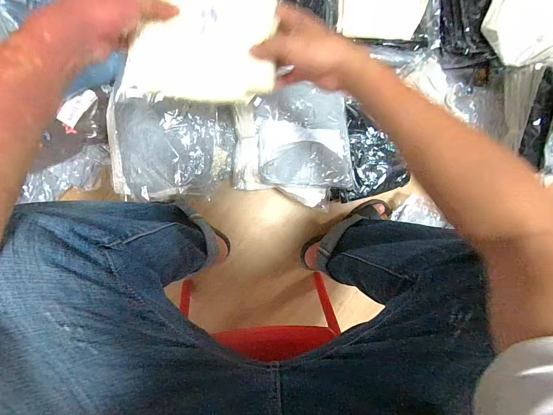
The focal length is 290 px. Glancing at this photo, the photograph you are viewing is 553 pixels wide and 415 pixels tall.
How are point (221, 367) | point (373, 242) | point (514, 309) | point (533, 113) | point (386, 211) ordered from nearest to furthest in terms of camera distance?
1. point (514, 309)
2. point (221, 367)
3. point (373, 242)
4. point (533, 113)
5. point (386, 211)

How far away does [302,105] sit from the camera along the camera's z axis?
0.598 m

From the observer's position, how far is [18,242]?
0.788 feet

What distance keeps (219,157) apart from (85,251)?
1.274 ft

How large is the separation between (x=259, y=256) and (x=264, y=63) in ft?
1.582

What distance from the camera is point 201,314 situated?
2.290 ft

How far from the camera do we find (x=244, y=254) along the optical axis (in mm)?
727

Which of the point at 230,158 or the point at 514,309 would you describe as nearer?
the point at 514,309

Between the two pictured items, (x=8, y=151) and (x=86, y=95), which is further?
(x=86, y=95)

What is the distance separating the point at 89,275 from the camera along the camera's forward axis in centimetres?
27.0

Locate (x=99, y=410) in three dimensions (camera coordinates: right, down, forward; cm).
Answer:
(-16.1, 18.4, 25.9)

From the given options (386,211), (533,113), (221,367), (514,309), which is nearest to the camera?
(514,309)

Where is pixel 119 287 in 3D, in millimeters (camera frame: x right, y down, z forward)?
(-159, 81, 288)

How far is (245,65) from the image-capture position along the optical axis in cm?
38.0

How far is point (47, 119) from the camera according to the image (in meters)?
0.256

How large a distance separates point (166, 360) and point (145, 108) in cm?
46.2

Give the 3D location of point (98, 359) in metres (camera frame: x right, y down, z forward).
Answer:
(-0.163, 0.139, 0.261)

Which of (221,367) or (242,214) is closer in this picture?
(221,367)

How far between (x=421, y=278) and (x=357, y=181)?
0.399 metres

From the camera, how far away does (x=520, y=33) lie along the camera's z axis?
58.5cm

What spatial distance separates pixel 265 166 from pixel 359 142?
27.0 cm

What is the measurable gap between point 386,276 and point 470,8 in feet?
1.947

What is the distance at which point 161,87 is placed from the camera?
1.221ft
